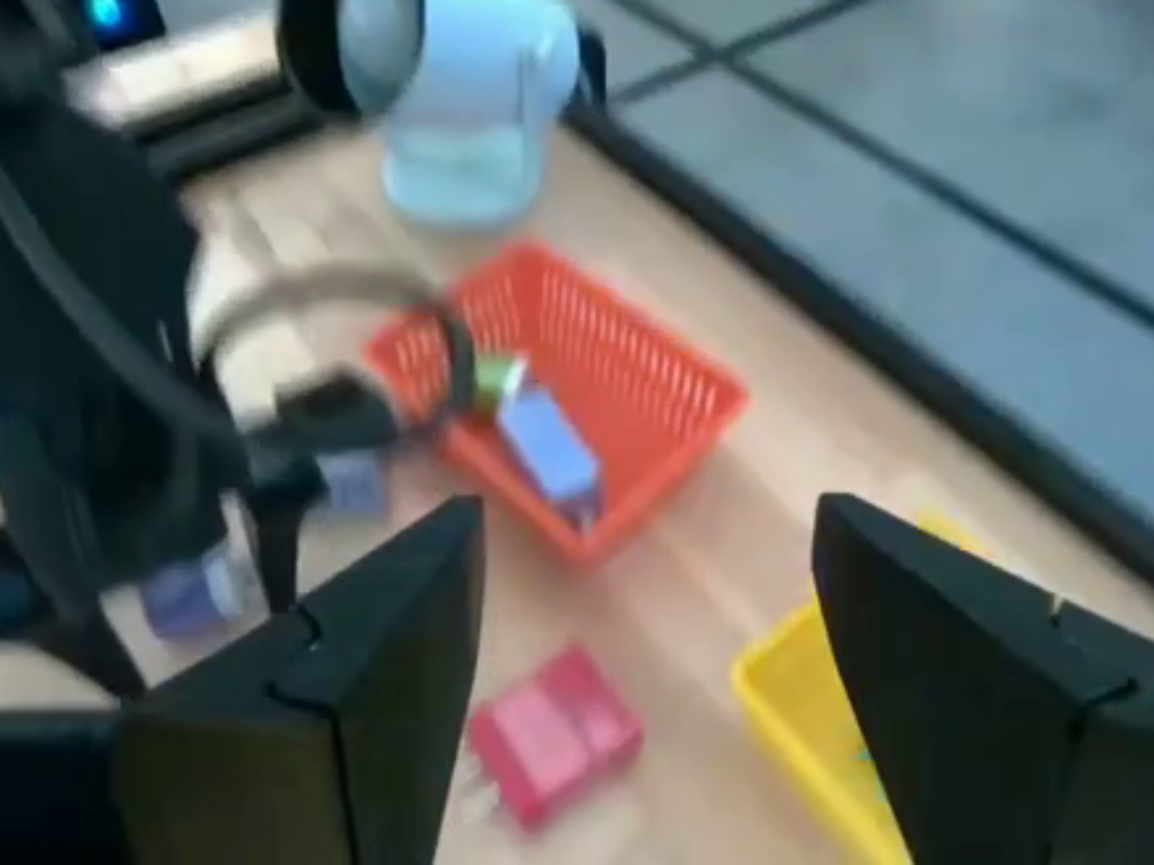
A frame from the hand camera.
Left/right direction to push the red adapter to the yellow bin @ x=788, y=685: right.
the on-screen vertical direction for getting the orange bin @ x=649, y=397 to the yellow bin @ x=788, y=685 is down
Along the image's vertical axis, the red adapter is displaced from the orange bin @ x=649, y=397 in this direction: down.
